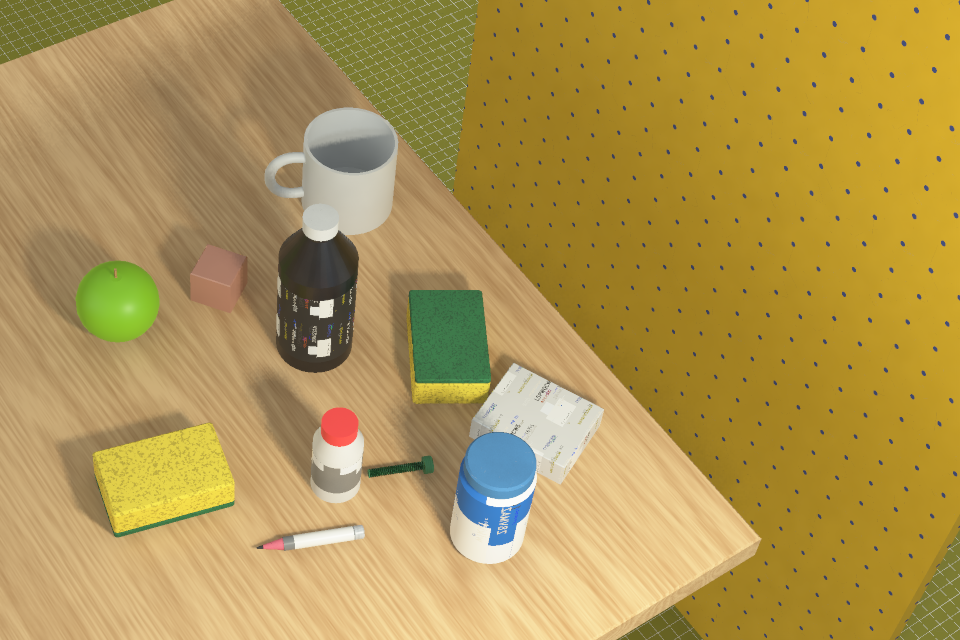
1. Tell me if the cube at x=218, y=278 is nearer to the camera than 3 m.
Yep
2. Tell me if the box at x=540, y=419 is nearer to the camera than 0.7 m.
Nope
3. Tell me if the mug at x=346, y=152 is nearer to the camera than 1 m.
Nope
